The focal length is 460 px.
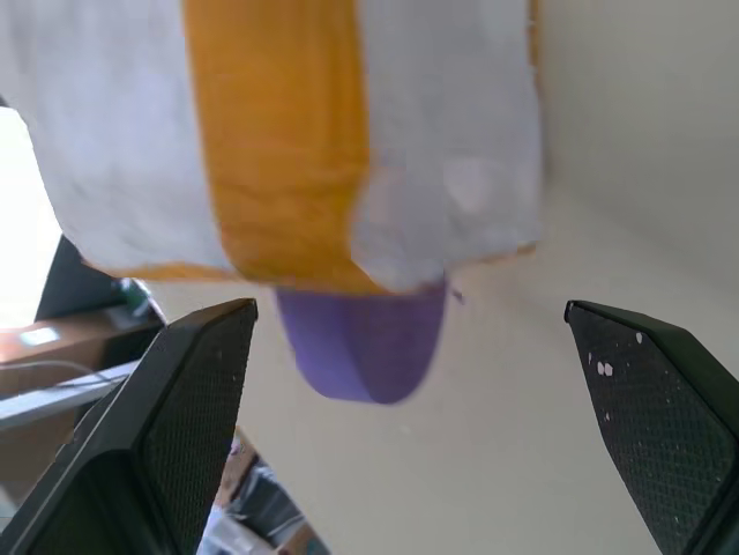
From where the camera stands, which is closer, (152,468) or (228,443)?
(152,468)

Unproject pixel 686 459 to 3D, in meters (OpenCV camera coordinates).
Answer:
(0.046, 0.026, 0.065)

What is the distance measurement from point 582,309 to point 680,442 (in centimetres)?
3.5

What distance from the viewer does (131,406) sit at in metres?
0.06

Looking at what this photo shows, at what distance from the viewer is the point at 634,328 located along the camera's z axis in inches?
3.08

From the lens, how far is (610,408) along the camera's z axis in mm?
87

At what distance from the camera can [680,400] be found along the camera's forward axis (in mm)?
66

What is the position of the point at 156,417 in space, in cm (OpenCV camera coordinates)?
(-2.8, 1.8, 6.0)

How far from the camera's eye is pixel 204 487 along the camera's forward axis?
0.07 m

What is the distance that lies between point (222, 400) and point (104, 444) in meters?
0.03

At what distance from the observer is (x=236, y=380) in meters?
0.09

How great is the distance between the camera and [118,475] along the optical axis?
0.186 ft

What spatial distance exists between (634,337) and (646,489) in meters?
0.03

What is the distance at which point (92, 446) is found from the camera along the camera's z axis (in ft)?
0.18

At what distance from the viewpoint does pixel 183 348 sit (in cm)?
7.0

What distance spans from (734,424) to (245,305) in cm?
7.9

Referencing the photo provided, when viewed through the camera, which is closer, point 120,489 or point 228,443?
point 120,489

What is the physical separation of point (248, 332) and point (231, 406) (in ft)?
0.05

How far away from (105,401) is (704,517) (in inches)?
3.33

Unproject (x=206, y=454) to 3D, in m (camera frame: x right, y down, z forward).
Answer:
(-0.027, 0.029, 0.074)
